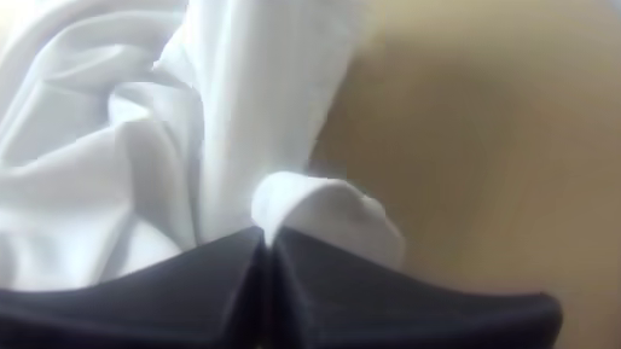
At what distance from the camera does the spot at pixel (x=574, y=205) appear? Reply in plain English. The depth is 284 millimeters.
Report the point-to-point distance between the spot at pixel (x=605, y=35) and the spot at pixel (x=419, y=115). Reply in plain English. I'd say 246 millimeters.
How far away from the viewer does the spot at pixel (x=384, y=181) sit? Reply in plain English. I'd estimate 276 millimeters.
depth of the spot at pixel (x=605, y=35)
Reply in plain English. Looks like 326 millimeters.
